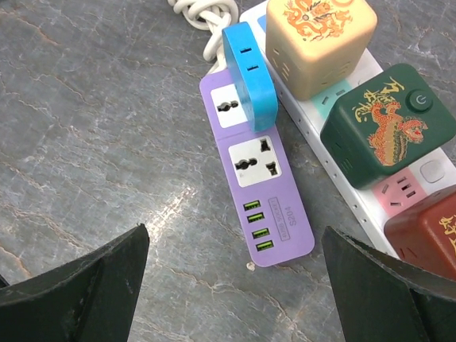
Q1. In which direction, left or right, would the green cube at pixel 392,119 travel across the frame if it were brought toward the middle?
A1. Left

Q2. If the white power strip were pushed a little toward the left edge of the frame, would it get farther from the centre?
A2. No

